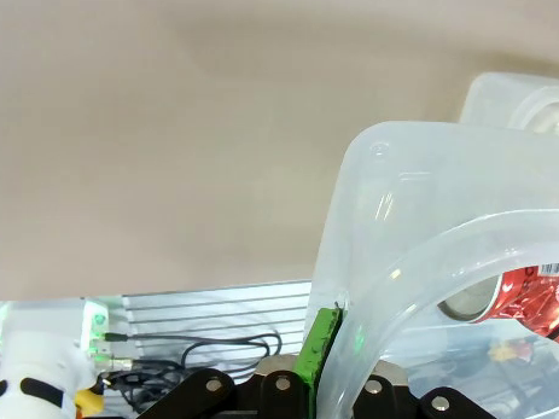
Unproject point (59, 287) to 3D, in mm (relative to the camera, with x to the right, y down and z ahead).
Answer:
(-229, 78, 410)

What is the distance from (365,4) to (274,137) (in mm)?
130

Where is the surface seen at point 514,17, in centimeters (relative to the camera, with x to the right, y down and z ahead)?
(20.5, -17.4, 32.4)

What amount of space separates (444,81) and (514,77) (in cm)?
7.2

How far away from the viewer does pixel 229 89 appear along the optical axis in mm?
330

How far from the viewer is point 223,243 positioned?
1.360 feet

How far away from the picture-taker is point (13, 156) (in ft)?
1.060

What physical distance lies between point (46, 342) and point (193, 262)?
26.0 cm

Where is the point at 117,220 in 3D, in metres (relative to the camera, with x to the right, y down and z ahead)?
(-0.146, 0.009, 0.378)

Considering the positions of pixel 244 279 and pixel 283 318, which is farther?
pixel 283 318

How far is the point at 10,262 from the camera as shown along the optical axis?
0.382 metres

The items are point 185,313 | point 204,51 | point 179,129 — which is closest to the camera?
point 204,51

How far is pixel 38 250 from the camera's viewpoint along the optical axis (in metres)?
0.379

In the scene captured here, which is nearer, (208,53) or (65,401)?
(208,53)

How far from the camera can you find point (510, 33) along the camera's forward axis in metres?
0.333

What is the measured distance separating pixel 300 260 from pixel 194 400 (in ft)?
1.129

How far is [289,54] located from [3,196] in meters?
0.277

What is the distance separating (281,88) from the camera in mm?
337

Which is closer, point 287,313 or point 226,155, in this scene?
point 226,155

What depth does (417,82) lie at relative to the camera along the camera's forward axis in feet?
1.150

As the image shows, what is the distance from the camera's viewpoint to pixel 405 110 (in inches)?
14.36

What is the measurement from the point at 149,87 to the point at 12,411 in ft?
1.281

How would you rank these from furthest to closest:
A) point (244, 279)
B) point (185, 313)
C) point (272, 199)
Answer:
point (185, 313) → point (244, 279) → point (272, 199)
